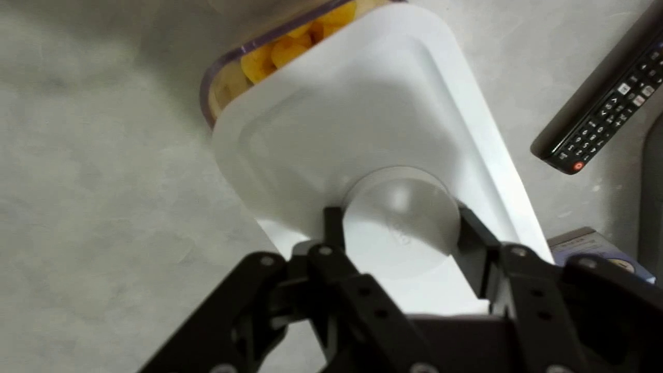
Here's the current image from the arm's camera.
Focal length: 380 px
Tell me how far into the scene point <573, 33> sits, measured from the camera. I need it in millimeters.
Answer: approx. 327 mm
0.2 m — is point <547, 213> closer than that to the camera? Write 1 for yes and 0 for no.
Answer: 0
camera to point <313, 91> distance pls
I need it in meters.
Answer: approx. 0.147 m
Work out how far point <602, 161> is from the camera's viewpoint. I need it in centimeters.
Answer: approx. 40.6 cm
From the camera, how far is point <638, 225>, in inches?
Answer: approx. 18.3 in
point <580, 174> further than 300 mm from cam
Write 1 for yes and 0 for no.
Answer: 1
